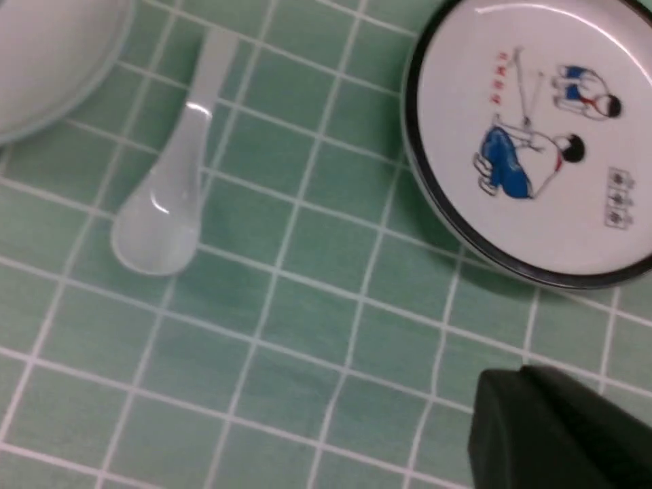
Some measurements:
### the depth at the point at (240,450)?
Somewhere near 11.7 in.

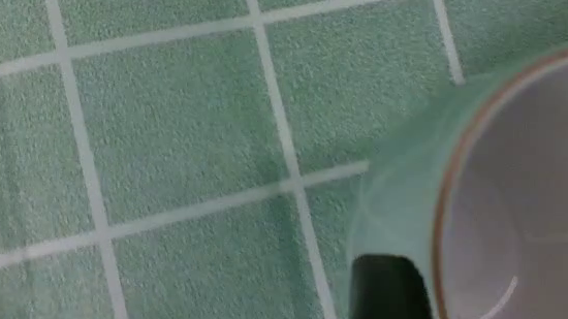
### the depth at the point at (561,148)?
Somewhere near 9.0 in.

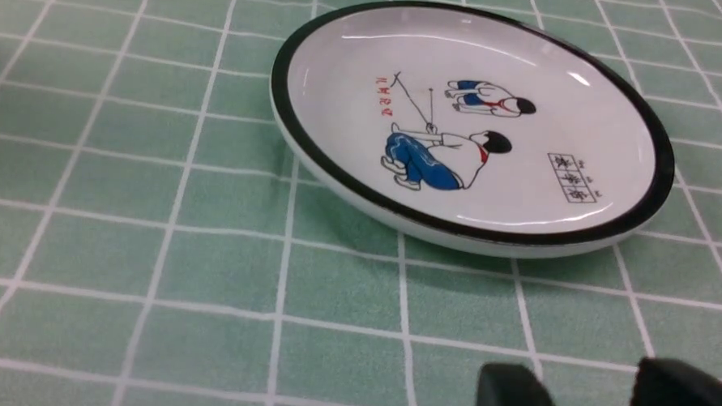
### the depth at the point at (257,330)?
Somewhere near 10.5 in.

